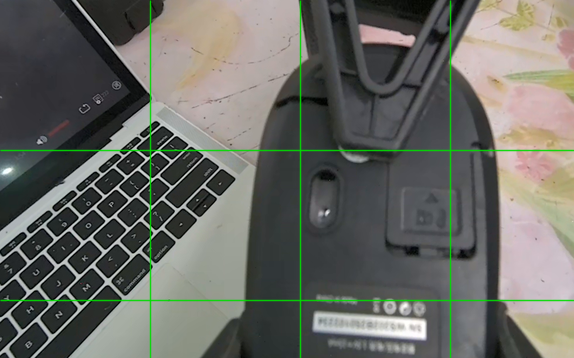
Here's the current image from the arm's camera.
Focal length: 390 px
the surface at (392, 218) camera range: 3.1 inches
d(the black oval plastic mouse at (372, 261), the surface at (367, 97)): 1.3 inches
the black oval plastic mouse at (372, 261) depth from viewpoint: 3.1 inches
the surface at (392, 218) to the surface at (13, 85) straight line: 13.3 inches
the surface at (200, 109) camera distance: 14.9 inches
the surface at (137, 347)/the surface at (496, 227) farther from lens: the surface at (137, 347)
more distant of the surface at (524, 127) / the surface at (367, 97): the surface at (524, 127)
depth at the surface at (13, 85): 12.9 inches
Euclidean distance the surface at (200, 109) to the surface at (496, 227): 13.0 inches
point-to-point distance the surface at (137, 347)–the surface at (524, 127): 12.3 inches
